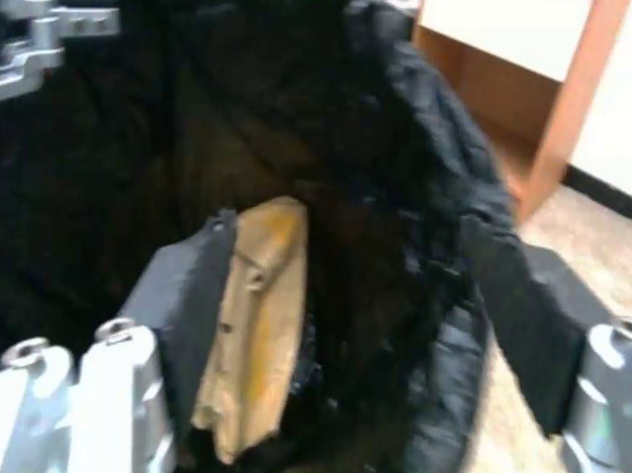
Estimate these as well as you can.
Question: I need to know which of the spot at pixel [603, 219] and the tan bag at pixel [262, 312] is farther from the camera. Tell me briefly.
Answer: Looks like the spot at pixel [603, 219].

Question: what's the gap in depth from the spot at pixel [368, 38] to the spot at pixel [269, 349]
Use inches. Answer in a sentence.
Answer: The spot at pixel [269, 349] is 5.5 inches farther back.

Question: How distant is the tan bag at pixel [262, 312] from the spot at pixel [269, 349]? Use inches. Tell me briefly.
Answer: Estimated: 1.1 inches.

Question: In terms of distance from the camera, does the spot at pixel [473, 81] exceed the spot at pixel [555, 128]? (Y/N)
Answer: Y.

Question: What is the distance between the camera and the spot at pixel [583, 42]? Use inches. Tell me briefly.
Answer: About 32.5 inches from the camera.

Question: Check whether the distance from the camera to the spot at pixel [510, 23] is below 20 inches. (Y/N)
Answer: N.

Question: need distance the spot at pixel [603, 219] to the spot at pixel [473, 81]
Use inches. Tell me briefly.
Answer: approx 19.0 inches

